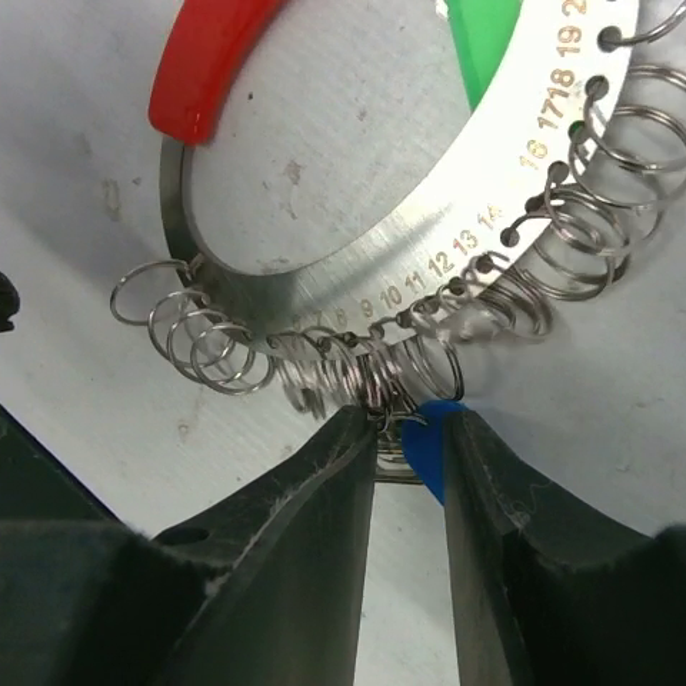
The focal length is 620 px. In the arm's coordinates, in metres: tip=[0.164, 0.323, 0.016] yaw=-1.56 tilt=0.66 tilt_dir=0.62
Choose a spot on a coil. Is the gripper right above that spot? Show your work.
Coil: pixel (337, 368)
Going straight down, the gripper lands at: (415, 409)
Offset right in the image ≈ -0.023 m
Offset up in the image ≈ 0.006 m
Image right, in the arm's axes = (cos(yaw), sin(yaw)) = (cos(-1.56), sin(-1.56)) = (0.011, -1.000)
Image up, in the arm's axes = (-sin(yaw), cos(yaw)) = (1.000, 0.011)
Move = offset right × image right + offset up × image up = -0.023 × (0.011, -1.000) + 0.006 × (1.000, 0.011) = (0.006, 0.023) m
Goal = tip + move = (0.164, 0.323) + (0.006, 0.023) = (0.170, 0.346) m
Length of the move = √(0.006² + 0.023²) = 0.024 m
Lined up (within 0.02 m)? 0.024 ≥ 0.02, so no
